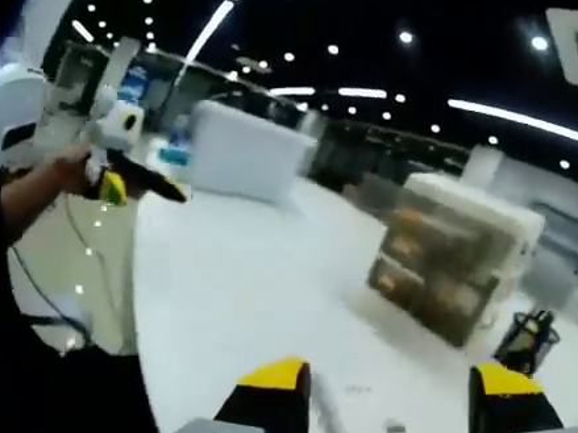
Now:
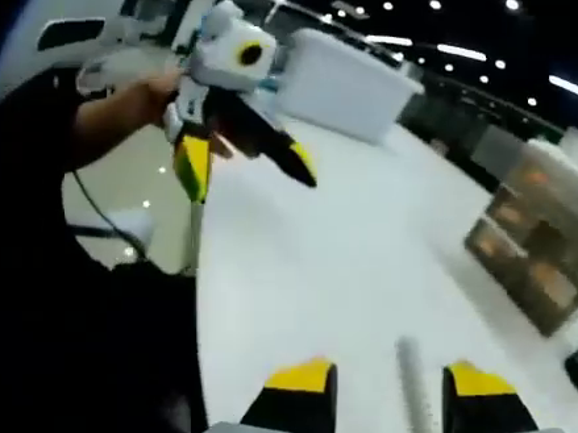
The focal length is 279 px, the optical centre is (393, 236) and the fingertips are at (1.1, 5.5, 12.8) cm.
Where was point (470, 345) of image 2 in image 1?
[384, 370]
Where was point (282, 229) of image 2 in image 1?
[201, 293]
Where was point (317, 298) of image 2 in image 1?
[237, 347]
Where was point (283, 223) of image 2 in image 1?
[201, 287]
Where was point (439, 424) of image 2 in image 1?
out of view
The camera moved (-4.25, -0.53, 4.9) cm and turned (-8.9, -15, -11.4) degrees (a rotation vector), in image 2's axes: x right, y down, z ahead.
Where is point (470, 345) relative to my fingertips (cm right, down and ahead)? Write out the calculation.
Match in image 1: (384, 370)
Lens distortion: too large to triangulate
Depth by eye ≈ 27.5 cm
Right of the camera ≈ 8.2 cm
Down from the camera ≈ 11.7 cm
Offset = (right, down, depth) - fingertips = (8.2, 11.7, 27.5) - (1.1, 5.5, 12.8) = (7.1, 6.2, 14.7) cm
If I closed now, would that point be between the fingertips? no
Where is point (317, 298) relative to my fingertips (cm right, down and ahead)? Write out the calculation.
Match in image 1: (237, 347)
Lens distortion: too large to triangulate
Depth by eye ≈ 22.8 cm
Right of the camera ≈ -6.5 cm
Down from the camera ≈ 5.3 cm
Offset = (right, down, depth) - fingertips = (-6.5, 5.3, 22.8) - (1.1, 5.5, 12.8) = (-7.6, -0.2, 10.0) cm
If I closed now, would that point be between the fingertips? no
